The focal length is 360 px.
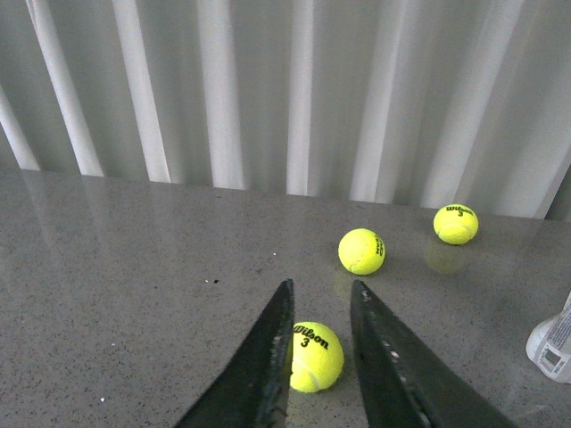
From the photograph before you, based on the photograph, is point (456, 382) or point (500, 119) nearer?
point (456, 382)

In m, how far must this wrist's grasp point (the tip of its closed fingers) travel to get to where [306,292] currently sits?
0.39

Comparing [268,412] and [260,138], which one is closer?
[268,412]

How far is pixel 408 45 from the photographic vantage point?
56.5 cm

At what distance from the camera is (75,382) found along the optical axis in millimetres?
358

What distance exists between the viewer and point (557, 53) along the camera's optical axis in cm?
55.2

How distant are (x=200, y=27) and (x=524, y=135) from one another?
23.23 inches

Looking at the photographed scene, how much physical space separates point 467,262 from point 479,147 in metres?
0.22

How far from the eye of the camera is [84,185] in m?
0.73

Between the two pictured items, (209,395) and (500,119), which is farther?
(500,119)

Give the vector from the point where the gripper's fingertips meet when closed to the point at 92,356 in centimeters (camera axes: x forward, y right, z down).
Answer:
(28.2, -21.9, 12.8)

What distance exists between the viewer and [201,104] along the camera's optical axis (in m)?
0.67

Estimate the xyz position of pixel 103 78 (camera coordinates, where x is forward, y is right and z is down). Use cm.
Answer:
(66.8, -34.4, -26.5)

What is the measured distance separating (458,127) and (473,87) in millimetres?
67

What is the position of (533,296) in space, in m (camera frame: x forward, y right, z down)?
(0.499, 0.352, 0.109)

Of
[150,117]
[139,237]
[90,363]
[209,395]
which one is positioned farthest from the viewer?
[150,117]

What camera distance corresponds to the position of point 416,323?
44.6 centimetres

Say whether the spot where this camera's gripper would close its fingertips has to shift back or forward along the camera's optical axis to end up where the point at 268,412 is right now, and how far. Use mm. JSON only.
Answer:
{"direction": "back", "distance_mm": 37}

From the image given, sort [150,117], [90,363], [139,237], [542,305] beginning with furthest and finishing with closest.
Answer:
[150,117]
[139,237]
[542,305]
[90,363]

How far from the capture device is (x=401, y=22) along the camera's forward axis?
0.55 meters

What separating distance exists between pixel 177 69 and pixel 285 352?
0.68 meters

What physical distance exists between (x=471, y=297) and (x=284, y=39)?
0.49 meters

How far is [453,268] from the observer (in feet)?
1.79

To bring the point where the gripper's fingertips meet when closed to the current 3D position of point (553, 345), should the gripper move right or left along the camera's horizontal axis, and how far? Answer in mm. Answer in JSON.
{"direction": "right", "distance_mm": 271}

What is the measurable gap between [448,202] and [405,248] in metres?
0.19

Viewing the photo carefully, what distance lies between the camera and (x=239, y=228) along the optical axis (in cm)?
61.4

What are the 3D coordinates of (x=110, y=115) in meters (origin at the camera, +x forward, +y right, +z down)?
(0.713, -0.353, -0.209)
